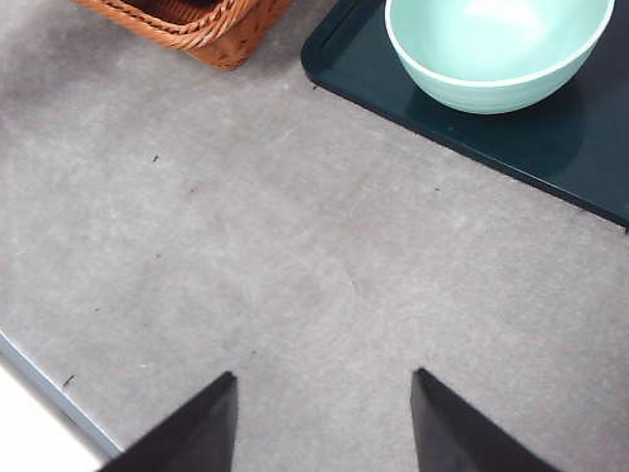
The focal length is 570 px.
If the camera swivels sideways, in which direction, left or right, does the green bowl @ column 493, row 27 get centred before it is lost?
right

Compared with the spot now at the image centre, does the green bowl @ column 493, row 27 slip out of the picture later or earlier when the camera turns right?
later

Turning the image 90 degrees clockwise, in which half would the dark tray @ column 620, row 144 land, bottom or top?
bottom

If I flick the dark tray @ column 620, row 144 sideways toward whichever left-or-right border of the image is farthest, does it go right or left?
left

